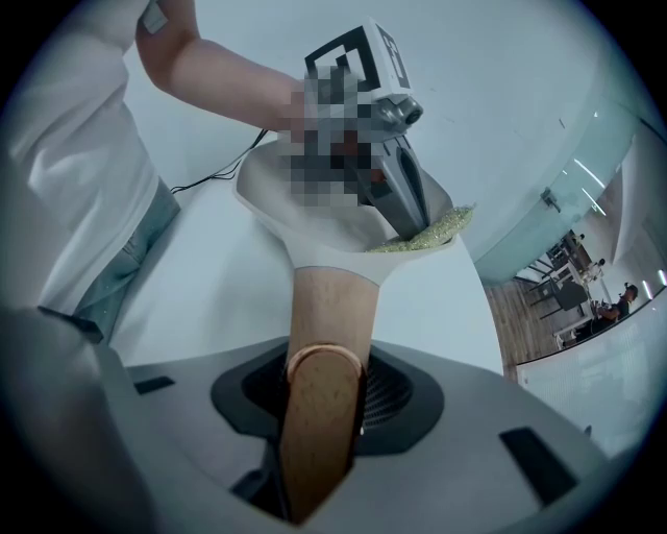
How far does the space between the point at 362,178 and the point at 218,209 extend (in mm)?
256

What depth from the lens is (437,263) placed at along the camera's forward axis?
227mm

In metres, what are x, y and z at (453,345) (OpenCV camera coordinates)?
(0.154, 0.105, 0.158)

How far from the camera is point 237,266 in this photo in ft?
0.593

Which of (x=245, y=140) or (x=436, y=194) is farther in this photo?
(x=245, y=140)

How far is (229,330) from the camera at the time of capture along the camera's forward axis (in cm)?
13.9

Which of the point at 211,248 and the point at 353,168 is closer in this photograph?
the point at 353,168

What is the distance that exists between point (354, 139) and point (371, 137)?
13 millimetres

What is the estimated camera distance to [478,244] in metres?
0.948

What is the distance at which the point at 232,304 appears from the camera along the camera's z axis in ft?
0.507

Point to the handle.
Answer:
[325,335]

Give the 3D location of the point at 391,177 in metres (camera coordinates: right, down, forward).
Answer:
(0.048, -0.070, 0.116)

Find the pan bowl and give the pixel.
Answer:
[344, 245]

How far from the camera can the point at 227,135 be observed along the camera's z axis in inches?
20.73

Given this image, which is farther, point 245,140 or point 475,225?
point 475,225

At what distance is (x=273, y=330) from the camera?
0.475 feet

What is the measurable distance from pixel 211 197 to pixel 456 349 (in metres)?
0.481

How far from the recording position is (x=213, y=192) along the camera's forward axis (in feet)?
0.877

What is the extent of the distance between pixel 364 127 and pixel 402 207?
2.89 inches
